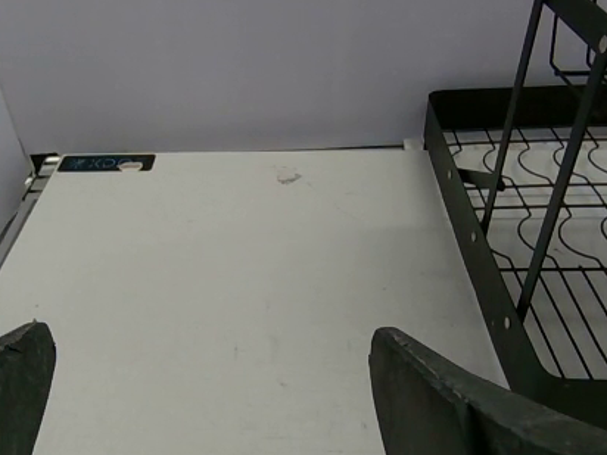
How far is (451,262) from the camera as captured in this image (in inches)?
20.80

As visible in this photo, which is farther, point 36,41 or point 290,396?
point 36,41

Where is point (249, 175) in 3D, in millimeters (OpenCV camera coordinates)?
(-59, -55, 632)

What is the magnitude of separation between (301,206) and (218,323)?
0.172 metres

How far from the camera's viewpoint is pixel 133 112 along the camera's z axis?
2.171 ft

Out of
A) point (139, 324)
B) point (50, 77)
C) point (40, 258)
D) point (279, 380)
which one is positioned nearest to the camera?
point (279, 380)

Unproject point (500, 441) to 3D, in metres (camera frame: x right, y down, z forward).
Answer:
(0.026, 0.029, 0.079)

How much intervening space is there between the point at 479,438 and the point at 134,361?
0.388m

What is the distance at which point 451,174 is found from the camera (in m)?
0.555

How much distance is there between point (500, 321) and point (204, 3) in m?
0.417

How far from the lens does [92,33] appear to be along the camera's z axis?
1.979 feet

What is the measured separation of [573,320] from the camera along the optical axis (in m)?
0.474

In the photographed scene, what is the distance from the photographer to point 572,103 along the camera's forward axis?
2.232 ft

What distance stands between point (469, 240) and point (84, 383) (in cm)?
33.1

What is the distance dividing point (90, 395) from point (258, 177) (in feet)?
1.007

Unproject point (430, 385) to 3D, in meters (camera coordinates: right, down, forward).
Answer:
(0.023, 0.028, 0.105)

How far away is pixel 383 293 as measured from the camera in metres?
0.497

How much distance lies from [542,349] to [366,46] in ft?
1.177

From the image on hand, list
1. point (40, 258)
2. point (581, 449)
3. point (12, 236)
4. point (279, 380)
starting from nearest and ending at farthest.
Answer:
point (581, 449)
point (279, 380)
point (40, 258)
point (12, 236)

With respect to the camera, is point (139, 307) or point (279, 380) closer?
point (279, 380)

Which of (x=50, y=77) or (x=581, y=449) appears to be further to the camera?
(x=50, y=77)

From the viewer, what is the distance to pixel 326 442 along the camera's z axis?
38.4cm

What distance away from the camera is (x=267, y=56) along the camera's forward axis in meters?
0.638
